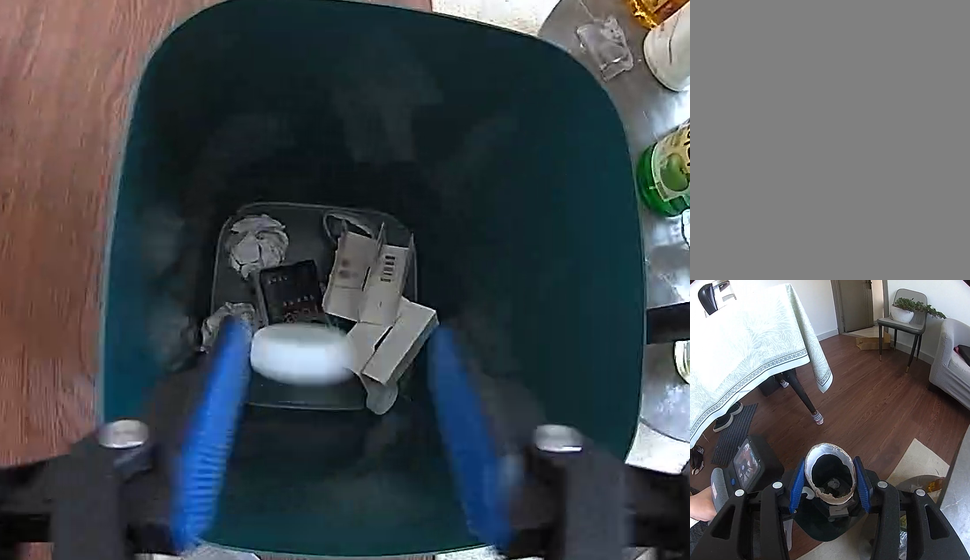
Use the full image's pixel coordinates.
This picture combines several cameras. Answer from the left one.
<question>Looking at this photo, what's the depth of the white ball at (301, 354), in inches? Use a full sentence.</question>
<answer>Along the camera's viewing axis, the white ball at (301, 354) is 16.8 in out.</answer>
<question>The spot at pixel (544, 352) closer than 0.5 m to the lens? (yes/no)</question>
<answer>yes</answer>
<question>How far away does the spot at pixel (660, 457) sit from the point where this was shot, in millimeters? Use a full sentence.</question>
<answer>The spot at pixel (660, 457) lies at roughly 527 mm from the camera.</answer>
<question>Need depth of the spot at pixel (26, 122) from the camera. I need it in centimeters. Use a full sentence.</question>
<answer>The spot at pixel (26, 122) has a depth from the camera of 44.7 cm.</answer>
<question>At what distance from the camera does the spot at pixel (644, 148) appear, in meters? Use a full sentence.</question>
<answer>In camera coordinates, the spot at pixel (644, 148) has a depth of 0.401 m.</answer>
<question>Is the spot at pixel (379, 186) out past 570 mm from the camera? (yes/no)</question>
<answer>no</answer>
